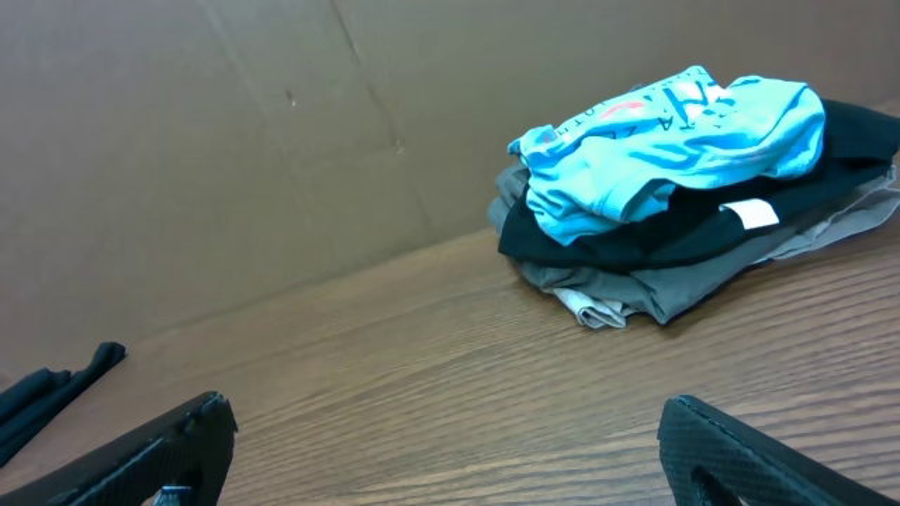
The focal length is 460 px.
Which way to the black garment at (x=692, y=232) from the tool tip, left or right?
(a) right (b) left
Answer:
a
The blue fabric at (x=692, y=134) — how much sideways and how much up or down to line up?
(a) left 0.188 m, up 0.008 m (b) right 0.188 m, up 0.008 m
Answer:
b
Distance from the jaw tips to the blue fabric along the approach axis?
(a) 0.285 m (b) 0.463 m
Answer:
a
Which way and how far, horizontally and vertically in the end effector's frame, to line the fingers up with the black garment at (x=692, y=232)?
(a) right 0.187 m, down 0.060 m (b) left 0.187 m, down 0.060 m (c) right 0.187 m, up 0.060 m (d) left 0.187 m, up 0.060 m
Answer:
a
